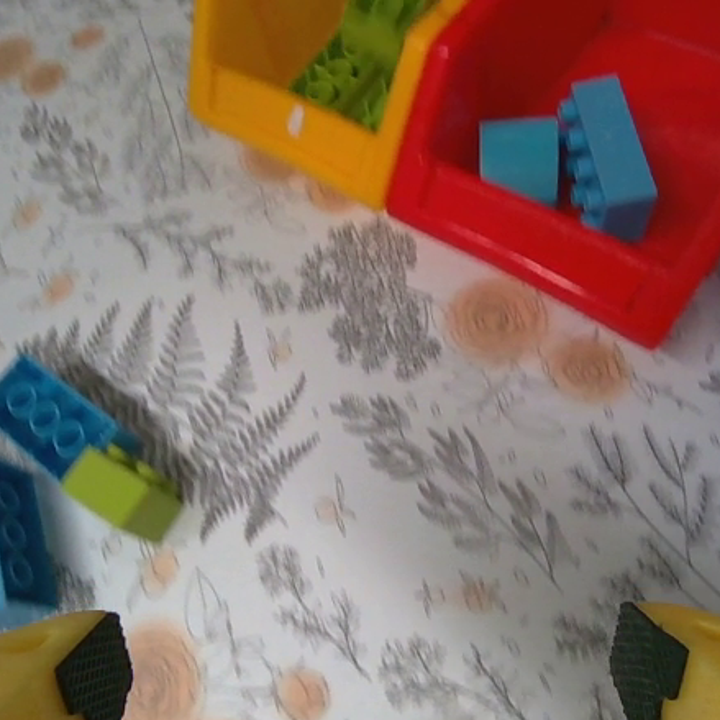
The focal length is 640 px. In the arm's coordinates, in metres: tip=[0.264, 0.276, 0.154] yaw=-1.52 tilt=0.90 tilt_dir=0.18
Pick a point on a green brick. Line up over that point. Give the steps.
Green brick: at (118, 487)
Going straight down, the gripper lands at: (435, 674)
Offset right in the picture: about -0.107 m
Offset up in the picture: about 0.064 m
Picture right, in the arm's axes = (cos(yaw), sin(yaw)) = (cos(-1.52), sin(-1.52)) = (0.051, -0.999)
Picture up, in the arm's axes = (-sin(yaw), cos(yaw)) = (0.999, 0.051)
Move = offset right * picture right + offset up * picture up = -0.107 * (0.051, -0.999) + 0.064 * (0.999, 0.051) = (0.058, 0.110) m
Target = tip + move = (0.264, 0.276) + (0.058, 0.110) = (0.322, 0.386) m
Distance to move = sqrt(0.058^2 + 0.110^2) = 0.124 m
Lined up before the move (within 0.02 m)? 0.124 >= 0.02, so no
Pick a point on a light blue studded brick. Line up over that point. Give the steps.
Light blue studded brick: at (515, 148)
Going straight down, the gripper lands at: (435, 674)
Offset right in the picture: about 0.049 m
Offset up in the picture: about 0.196 m
Picture right, in the arm's axes = (cos(yaw), sin(yaw)) = (cos(-1.52), sin(-1.52)) = (0.051, -0.999)
Picture up, in the arm's axes = (-sin(yaw), cos(yaw)) = (0.999, 0.051)
Move = offset right * picture right + offset up * picture up = 0.049 * (0.051, -0.999) + 0.196 * (0.999, 0.051) = (0.198, -0.039) m
Target = tip + move = (0.264, 0.276) + (0.198, -0.039) = (0.462, 0.237) m
Distance to move = sqrt(0.198^2 + (-0.039)^2) = 0.202 m
Lined up before the move (within 0.02 m)? 0.202 >= 0.02, so no
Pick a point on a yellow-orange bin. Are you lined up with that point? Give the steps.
Yellow-orange bin: at (253, 45)
Going straight down, the gripper lands at: (435, 674)
Offset right in the picture: about -0.065 m
Offset up in the picture: about 0.279 m
Picture right, in the arm's axes = (cos(yaw), sin(yaw)) = (cos(-1.52), sin(-1.52)) = (0.051, -0.999)
Picture up, in the arm's axes = (-sin(yaw), cos(yaw)) = (0.999, 0.051)
Move = offset right * picture right + offset up * picture up = -0.065 * (0.051, -0.999) + 0.279 * (0.999, 0.051) = (0.275, 0.079) m
Target = tip + move = (0.264, 0.276) + (0.275, 0.079) = (0.539, 0.355) m
Distance to move = sqrt(0.275^2 + 0.079^2) = 0.286 m
Lined up (within 0.02 m)? 0.286 >= 0.02, so no
